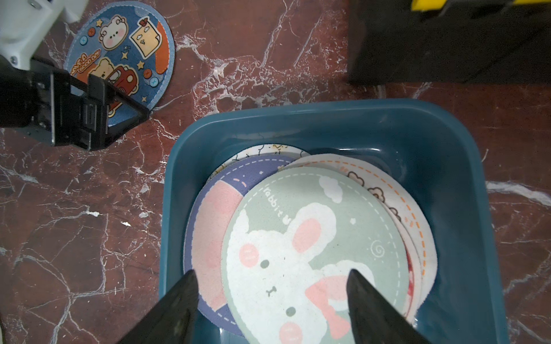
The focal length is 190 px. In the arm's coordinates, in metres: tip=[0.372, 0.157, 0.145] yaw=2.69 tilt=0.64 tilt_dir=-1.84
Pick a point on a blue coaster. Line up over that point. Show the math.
Blue coaster: at (121, 48)
Where the gripper would land: (284, 240)
Error right in the picture ≈ -0.238 m
Error up in the picture ≈ 0.240 m
Picture right, in the arm's axes = (cos(yaw), sin(yaw)) = (cos(2.69), sin(2.69)) = (-0.900, 0.436)
Picture up, in the arm's axes = (-sin(yaw), cos(yaw)) = (-0.436, -0.900)
Move = error right × picture right + error up × picture up = -0.238 × (-0.900, 0.436) + 0.240 × (-0.436, -0.900) = (0.110, -0.320) m
Goal = tip + move = (0.372, 0.157) + (0.110, -0.320) = (0.482, -0.163) m
Distance to move = √(0.110² + (-0.320)²) = 0.338 m
Lined up before moving (within 0.02 m)? 0.338 ≥ 0.02, so no
